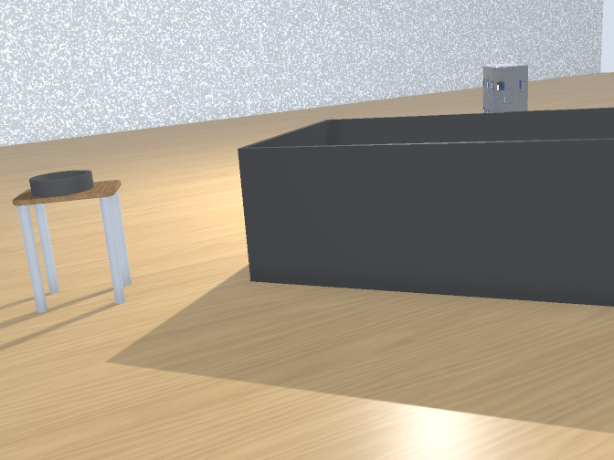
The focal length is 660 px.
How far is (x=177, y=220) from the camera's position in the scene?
156.4cm

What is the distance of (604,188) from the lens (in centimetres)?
85.7

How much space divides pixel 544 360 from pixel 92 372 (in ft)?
1.73

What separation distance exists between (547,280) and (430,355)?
0.770 feet

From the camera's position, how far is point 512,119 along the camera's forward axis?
1.25 m

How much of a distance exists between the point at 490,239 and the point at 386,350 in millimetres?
239

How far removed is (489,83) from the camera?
1.38m

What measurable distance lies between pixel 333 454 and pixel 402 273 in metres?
0.43

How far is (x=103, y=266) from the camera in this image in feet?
4.06

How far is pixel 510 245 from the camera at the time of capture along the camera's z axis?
0.92 m

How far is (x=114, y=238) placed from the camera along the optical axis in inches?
39.65

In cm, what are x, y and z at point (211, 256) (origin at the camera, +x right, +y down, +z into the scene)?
(-18.0, 5.1, 124.6)

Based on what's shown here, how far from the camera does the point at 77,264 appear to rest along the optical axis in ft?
4.14

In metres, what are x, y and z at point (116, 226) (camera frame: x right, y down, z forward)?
(-0.316, -0.005, 1.088)

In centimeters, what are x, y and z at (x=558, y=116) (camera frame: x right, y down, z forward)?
(45.2, -20.5, 121.7)

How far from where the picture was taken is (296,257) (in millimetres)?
1047
